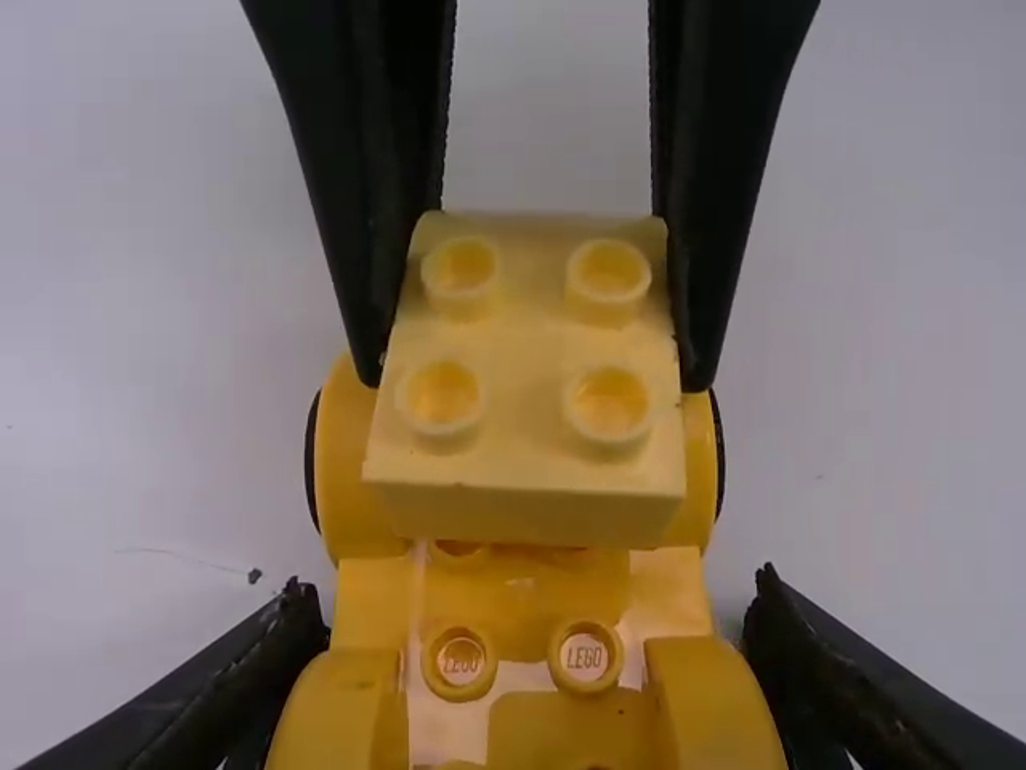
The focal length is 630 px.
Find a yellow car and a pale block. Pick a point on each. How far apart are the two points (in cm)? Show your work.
Yellow car: pixel (528, 602), depth ≈ 8.6 cm
Pale block: pixel (525, 369), depth ≈ 7.3 cm
Gap across the image ≈ 3.1 cm
Depth gap = 8.6 − 7.3 = 1.3 cm
Straight-line distance = √(gap across the image² + depth gap²) = √(3.1² + 1.3²) = 3.4 cm
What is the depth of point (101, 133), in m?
0.170
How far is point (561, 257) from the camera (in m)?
0.080
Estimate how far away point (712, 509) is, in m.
0.092
